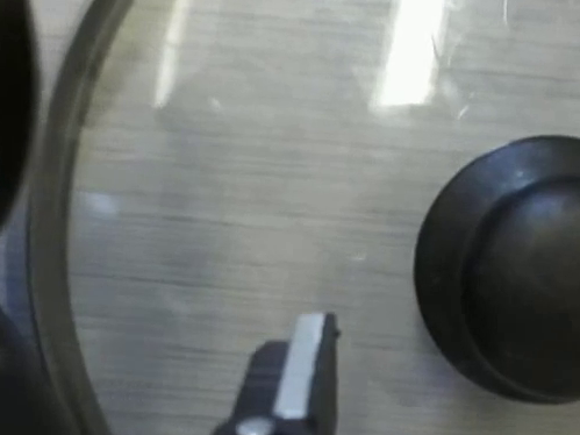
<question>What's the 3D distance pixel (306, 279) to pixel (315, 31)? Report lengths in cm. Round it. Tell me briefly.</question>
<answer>The actual distance between pixel (306, 279) and pixel (315, 31) is close to 7 centimetres.</answer>
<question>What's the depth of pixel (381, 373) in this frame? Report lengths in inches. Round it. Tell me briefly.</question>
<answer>Measured from the camera, pixel (381, 373) is 9 inches away.</answer>
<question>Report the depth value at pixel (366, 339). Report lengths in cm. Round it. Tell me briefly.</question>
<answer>In camera coordinates, pixel (366, 339) has a depth of 23 centimetres.</answer>
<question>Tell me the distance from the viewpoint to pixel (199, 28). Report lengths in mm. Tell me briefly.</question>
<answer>In this image, the depth of pixel (199, 28) is roughly 230 millimetres.</answer>
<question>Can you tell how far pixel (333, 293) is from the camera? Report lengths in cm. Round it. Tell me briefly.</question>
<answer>The estimated depth of pixel (333, 293) from the camera is 23 centimetres.</answer>
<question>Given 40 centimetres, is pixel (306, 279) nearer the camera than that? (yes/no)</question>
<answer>Yes</answer>
